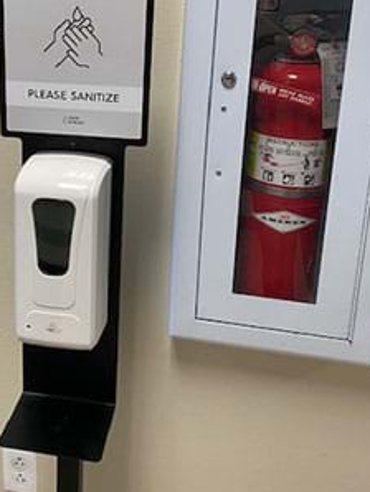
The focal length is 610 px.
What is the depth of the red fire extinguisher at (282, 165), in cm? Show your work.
Edge pixels: (299, 31), (277, 300)
Actual size ≈ 36.3 cm
Size in the image = √((299 − 277)² + (300 − 31)²) = 270 px
Depth = focal length × actual size / size in the image = 610 × 36.3 / 270 = 82.0 cm
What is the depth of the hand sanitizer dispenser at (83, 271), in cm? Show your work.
Edge pixels: (63, 152), (58, 348)
Actual size ≈ 22.8 cm
Size in the image = √((63 − 58)² + (348 − 152)²) = 196 px
Depth = focal length × actual size / size in the image = 610 × 22.8 / 196 = 71.0 cm
